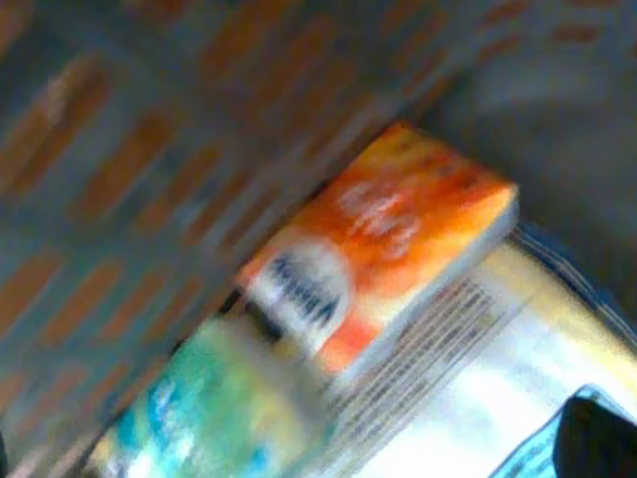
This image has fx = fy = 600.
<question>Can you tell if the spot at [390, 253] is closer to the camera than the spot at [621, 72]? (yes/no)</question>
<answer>Yes</answer>
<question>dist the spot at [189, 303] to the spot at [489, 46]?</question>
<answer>About 13.2 cm</answer>
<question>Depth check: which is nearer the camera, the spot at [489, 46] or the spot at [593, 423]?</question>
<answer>The spot at [593, 423]</answer>
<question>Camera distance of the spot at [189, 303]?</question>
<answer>About 18.1 cm</answer>
